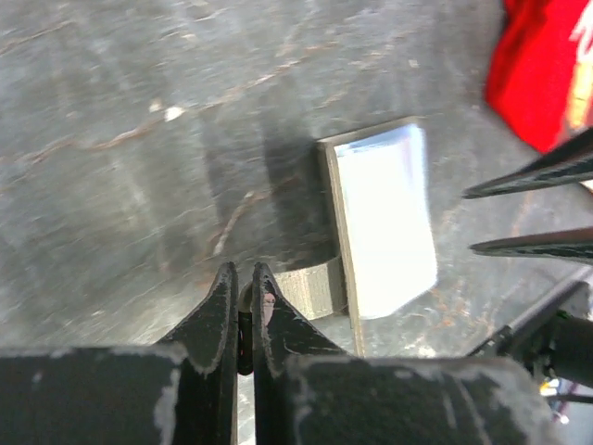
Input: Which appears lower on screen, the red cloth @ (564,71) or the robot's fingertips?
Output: the robot's fingertips
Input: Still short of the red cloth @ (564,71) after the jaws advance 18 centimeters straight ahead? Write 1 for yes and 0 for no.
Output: 1
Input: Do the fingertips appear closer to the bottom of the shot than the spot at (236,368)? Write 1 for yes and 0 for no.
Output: 0
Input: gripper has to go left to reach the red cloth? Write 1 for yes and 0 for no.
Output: 0
